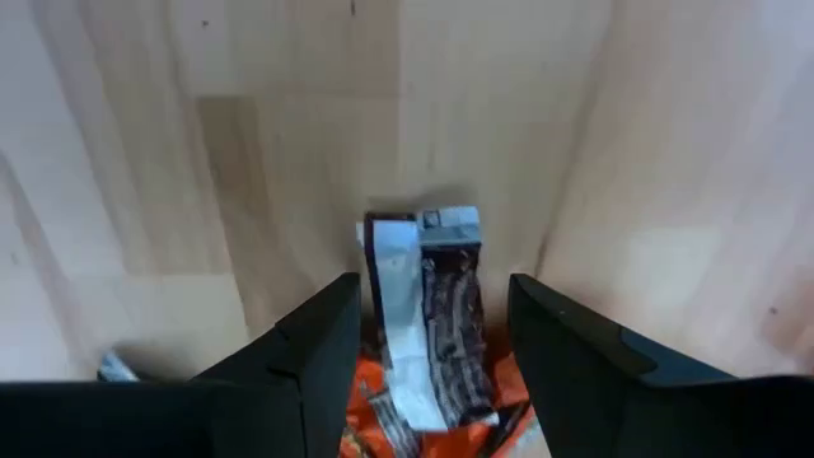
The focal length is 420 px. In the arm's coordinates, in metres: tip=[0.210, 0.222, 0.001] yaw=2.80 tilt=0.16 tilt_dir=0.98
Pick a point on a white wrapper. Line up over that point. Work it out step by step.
White wrapper: pixel (420, 318)
Going straight down, the gripper lands at: (444, 296)
Offset right in the image: about -0.006 m
Offset up in the image: about 0.000 m
Image right, in the arm's axes = (cos(yaw), sin(yaw)) = (cos(2.80), sin(2.80)) = (-0.942, 0.335)
Image up, in the arm's axes = (-sin(yaw), cos(yaw)) = (-0.335, -0.942)
Move = offset right * image right + offset up * image up = -0.006 * (-0.942, 0.335) + 0.000 * (-0.335, -0.942) = (0.006, -0.002) m
Target = tip + move = (0.210, 0.222) + (0.006, -0.002) = (0.216, 0.220) m
Length of the move = sqrt(0.006^2 + (-0.002)^2) = 0.006 m
Lined up before moving (within 0.02 m)? 0.006 < 0.02, so yes
